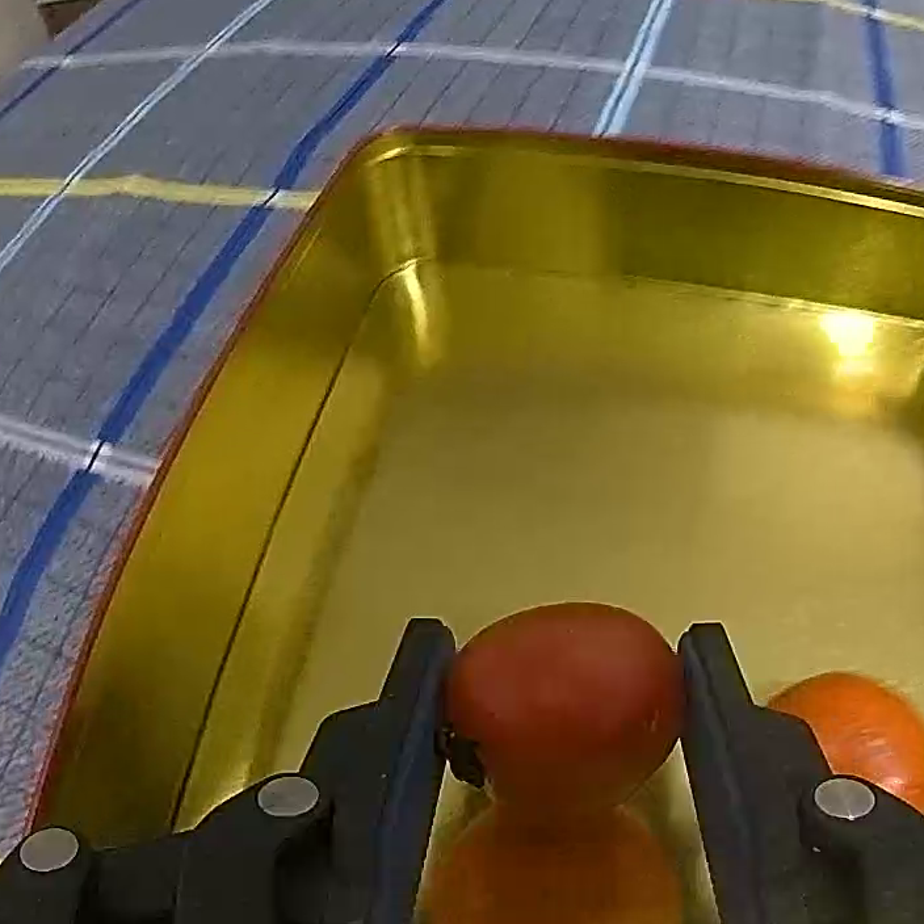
- Measured side to side, is the red tomato near <568, 696> larger than 1.2 centimetres?
- yes
- Between the red tomato near <568, 696> and the orange fruit near <561, 922>, what's the distance? A rough figure will do.
- 3 centimetres
